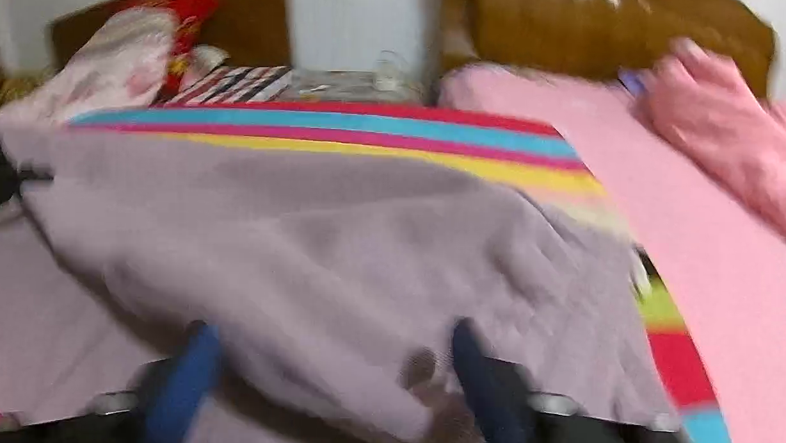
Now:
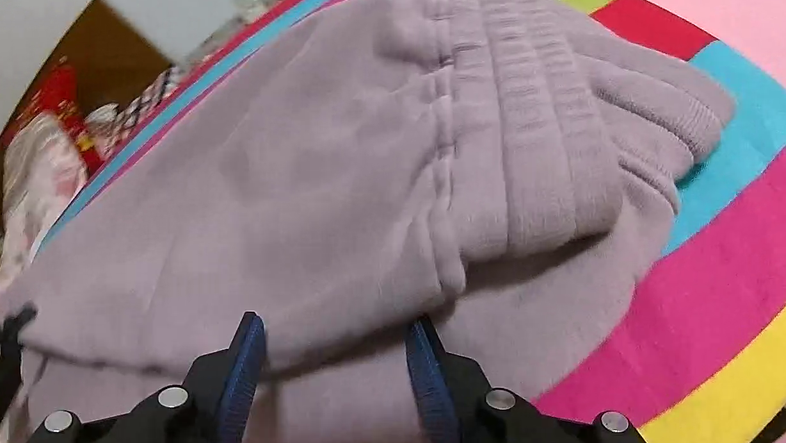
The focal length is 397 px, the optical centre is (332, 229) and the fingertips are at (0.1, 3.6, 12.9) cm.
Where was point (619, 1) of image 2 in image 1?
[676, 336]
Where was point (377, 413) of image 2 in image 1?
out of view
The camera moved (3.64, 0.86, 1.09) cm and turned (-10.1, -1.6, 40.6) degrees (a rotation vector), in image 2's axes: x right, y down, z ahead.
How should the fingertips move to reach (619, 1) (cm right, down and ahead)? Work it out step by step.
Match in image 1: (676, 336)
Lens distortion: too large to triangulate
Depth ≈ 16.5 cm
Right of the camera ≈ 17.7 cm
Down from the camera ≈ -14.0 cm
Offset = (right, down, depth) - fingertips = (17.7, -14.0, 16.5) - (0.1, 3.6, 12.9) = (17.6, -17.6, 3.6) cm
Between the fingers? no
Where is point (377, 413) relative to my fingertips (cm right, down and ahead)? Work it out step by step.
Match in image 1: out of view, so can't triangulate
Depth ≈ 11.4 cm
Right of the camera ≈ 1.4 cm
Down from the camera ≈ 5.8 cm
Offset = (right, down, depth) - fingertips = (1.4, 5.8, 11.4) - (0.1, 3.6, 12.9) = (1.3, 2.2, -1.5) cm
Between the fingers? maybe
